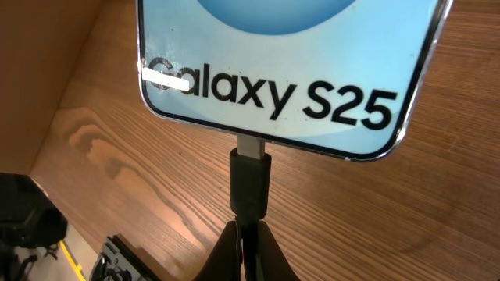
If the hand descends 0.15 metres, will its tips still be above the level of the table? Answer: yes
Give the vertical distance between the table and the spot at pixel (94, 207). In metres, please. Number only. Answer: 0.000
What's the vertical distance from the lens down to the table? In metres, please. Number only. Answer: 0.338
